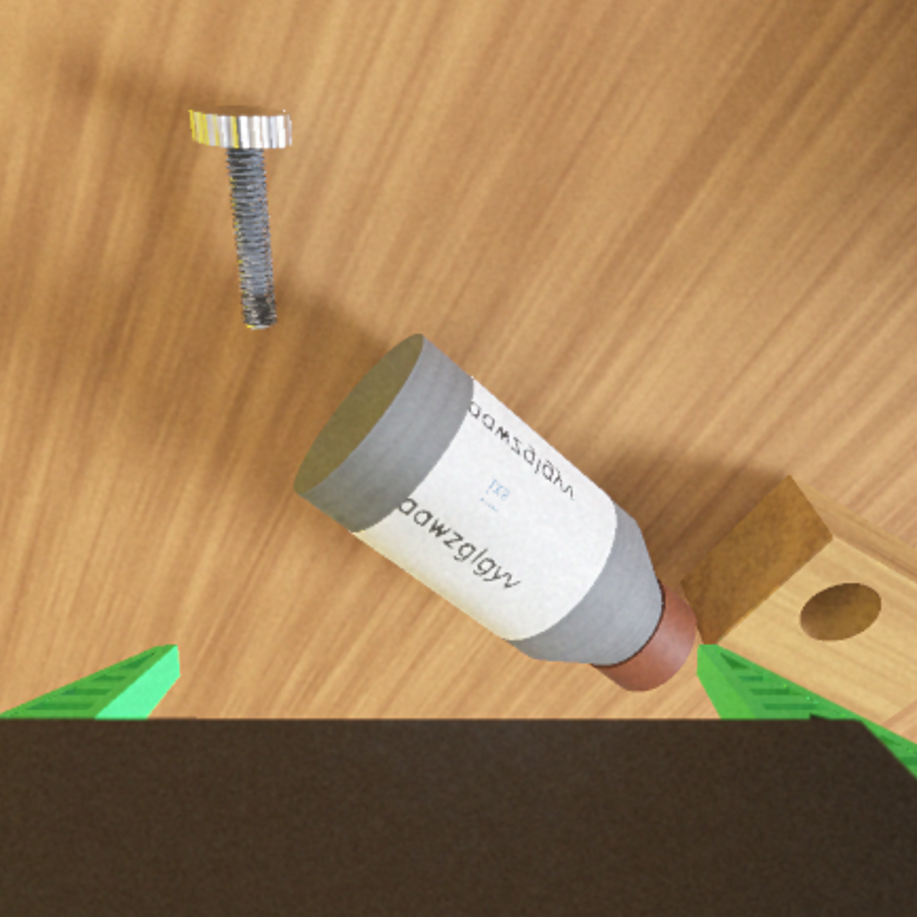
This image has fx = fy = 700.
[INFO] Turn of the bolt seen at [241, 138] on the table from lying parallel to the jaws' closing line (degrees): 85
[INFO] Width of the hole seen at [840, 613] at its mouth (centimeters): 2.1
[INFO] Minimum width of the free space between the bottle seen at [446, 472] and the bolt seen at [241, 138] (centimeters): 2.5
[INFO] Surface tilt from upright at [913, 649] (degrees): 90
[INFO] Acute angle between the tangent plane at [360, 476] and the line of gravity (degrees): 89
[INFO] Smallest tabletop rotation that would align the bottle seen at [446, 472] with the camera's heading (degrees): 49
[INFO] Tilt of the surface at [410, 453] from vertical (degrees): 63
